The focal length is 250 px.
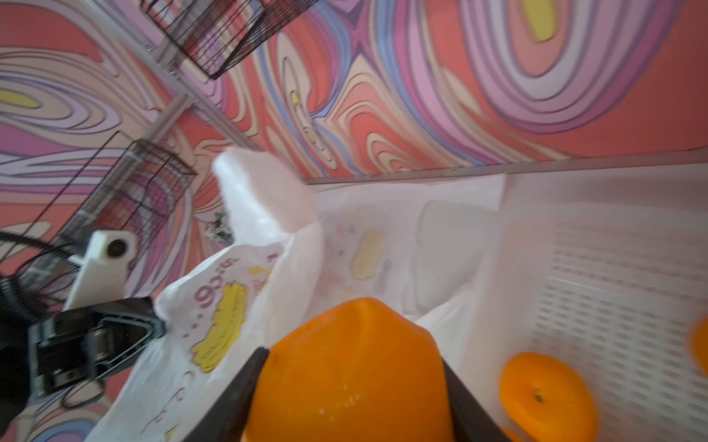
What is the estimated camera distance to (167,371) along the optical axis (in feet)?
0.803

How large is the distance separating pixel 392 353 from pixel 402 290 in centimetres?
36.8

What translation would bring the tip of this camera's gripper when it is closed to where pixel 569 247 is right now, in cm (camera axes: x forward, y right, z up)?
(18.3, 25.5, 2.2)

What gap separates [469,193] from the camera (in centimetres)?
42.9

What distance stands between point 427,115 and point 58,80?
77.1 cm

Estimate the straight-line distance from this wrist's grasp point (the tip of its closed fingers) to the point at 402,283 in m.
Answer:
0.353

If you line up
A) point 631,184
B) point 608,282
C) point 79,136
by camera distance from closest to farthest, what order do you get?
point 608,282, point 631,184, point 79,136

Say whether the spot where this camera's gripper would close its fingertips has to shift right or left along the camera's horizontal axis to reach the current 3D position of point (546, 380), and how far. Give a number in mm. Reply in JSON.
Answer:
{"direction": "right", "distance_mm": 195}

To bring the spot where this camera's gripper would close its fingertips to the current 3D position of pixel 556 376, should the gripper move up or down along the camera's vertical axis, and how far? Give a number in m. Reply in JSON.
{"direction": "down", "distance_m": 0.088}

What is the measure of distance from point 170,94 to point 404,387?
33.38 inches

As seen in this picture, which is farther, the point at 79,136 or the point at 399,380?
the point at 79,136

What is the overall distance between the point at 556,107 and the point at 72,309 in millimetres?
628

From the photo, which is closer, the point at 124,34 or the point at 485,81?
the point at 485,81

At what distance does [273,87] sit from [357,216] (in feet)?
1.110

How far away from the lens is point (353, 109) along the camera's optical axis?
52.7cm

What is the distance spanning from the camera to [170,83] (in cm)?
65.7

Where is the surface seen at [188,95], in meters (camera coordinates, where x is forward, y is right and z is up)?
(0.677, -0.419, 0.319)

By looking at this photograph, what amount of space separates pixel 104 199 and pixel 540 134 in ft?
2.890

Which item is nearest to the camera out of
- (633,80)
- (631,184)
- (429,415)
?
(429,415)

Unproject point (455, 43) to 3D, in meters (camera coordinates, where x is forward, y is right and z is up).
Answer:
(0.352, 0.162, 0.236)

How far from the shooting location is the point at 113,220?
589 mm

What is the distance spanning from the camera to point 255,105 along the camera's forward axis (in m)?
0.652

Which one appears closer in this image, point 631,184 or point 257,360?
point 257,360

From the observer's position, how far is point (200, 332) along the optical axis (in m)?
0.259

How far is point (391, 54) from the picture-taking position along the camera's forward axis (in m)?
0.403

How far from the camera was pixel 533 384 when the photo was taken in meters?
0.239

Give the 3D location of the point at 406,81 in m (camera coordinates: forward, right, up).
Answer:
(0.429, 0.112, 0.226)
